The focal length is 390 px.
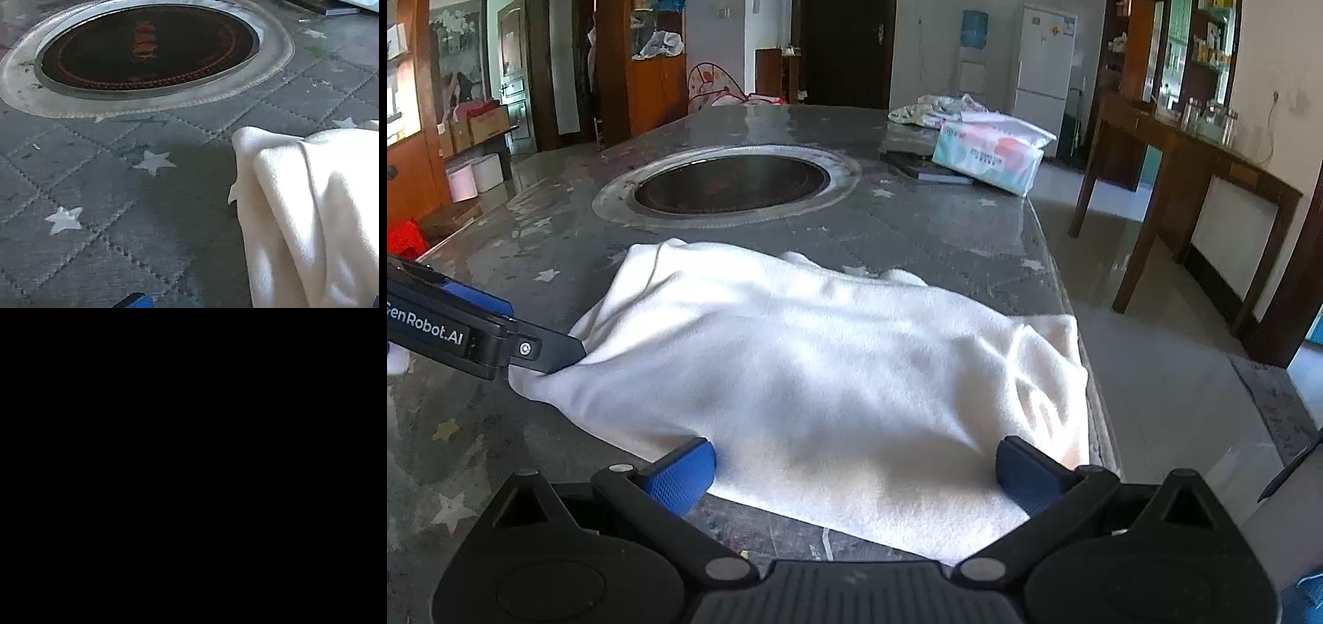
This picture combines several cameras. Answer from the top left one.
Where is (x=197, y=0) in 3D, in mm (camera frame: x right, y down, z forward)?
(4, -209, 505)

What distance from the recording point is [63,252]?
0.663 feet

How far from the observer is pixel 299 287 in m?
0.165

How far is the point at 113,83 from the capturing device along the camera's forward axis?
34.1cm

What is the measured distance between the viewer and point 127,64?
0.367 m

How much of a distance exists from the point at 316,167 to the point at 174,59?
0.704ft

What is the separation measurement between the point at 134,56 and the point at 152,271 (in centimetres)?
24.6

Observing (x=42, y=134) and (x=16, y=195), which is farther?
(x=42, y=134)

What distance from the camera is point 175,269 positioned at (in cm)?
19.1

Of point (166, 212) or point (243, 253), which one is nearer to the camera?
point (243, 253)

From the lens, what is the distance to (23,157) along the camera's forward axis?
266 millimetres

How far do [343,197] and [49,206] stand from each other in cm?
16.9

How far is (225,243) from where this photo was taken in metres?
0.201

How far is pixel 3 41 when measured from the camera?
17.46 inches

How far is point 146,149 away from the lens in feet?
0.864

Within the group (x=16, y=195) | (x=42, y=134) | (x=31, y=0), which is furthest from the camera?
(x=31, y=0)

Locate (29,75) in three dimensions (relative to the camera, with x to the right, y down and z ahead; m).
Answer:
(-0.161, -0.080, 0.363)

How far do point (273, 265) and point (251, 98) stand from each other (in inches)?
6.41

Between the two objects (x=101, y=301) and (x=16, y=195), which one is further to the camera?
(x=16, y=195)

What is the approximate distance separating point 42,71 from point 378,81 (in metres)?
0.324

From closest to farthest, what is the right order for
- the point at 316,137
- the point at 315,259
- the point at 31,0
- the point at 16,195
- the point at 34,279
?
1. the point at 315,259
2. the point at 34,279
3. the point at 316,137
4. the point at 16,195
5. the point at 31,0

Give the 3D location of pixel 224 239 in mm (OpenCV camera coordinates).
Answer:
(18, 45, 203)

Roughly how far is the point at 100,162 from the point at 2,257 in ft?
0.294
